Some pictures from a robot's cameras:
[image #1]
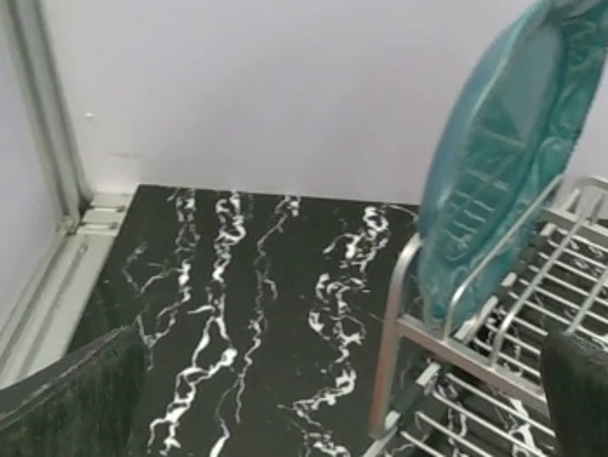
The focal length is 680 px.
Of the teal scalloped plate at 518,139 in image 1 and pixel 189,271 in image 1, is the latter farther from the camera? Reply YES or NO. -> YES.
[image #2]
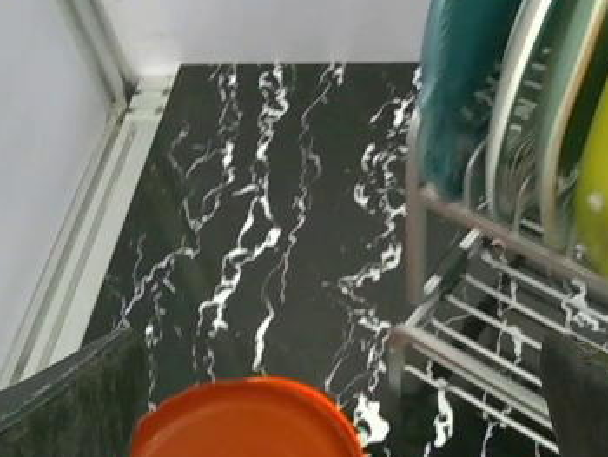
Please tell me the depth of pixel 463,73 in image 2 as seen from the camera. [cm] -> It's roughly 26.8 cm from the lens.
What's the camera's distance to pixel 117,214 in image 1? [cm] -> About 77.0 cm.
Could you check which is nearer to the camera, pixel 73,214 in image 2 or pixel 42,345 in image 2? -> Closer: pixel 42,345 in image 2
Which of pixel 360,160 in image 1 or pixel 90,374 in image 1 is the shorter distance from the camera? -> Closer: pixel 90,374 in image 1
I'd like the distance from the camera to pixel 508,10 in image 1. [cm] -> Maybe 62.4 cm.
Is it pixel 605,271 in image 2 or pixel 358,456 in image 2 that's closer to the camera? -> I'd say pixel 605,271 in image 2.
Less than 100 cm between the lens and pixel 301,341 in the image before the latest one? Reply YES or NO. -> YES.
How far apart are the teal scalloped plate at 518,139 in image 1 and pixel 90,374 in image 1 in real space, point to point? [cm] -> I'd say 32.7 cm.
